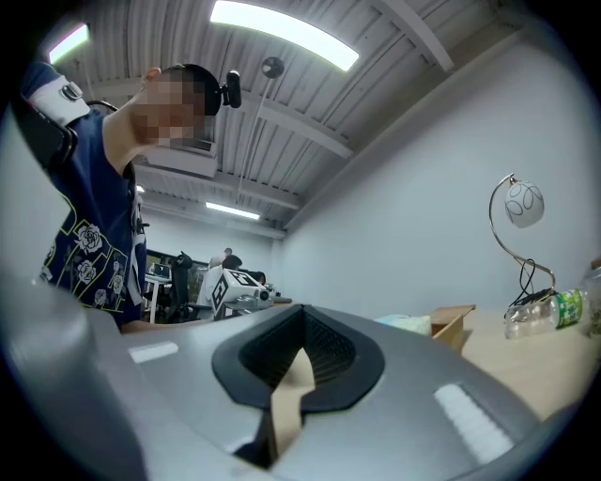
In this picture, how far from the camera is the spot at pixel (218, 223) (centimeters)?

364.0 cm

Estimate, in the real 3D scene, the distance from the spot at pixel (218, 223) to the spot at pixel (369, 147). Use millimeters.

3952 mm

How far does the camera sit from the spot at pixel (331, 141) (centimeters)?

170.8 cm

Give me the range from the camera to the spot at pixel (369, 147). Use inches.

63.1 in

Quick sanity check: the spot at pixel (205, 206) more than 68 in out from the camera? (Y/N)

Y

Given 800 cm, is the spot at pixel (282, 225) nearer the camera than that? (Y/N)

Y

